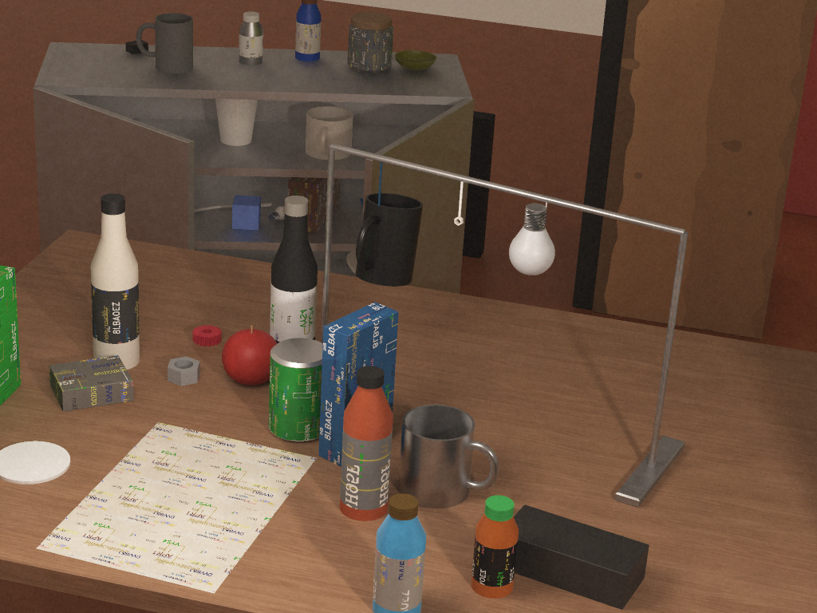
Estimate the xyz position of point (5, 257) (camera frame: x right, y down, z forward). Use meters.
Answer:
(-1.007, -0.123, 4.137)

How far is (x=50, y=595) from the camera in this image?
2895 millimetres

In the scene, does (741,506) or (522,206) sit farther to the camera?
(522,206)

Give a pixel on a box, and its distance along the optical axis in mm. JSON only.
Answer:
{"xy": [578, 557], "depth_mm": 1751}

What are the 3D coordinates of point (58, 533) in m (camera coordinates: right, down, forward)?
(-0.384, 0.249, 1.814)

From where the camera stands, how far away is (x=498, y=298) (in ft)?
13.395

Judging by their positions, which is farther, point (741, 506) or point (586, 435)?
point (586, 435)

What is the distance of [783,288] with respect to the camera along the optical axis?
4235 millimetres

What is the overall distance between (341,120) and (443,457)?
4.486 feet

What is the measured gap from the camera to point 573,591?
1.767 metres

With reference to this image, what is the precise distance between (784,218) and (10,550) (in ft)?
10.781

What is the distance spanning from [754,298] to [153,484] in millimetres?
2302

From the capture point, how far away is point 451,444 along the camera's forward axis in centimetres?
186.9

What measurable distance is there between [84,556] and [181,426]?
0.294 metres

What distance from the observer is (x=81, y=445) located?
6.505 ft

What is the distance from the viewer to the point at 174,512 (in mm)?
1864

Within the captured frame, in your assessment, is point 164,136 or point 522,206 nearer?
point 164,136

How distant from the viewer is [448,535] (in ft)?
6.087
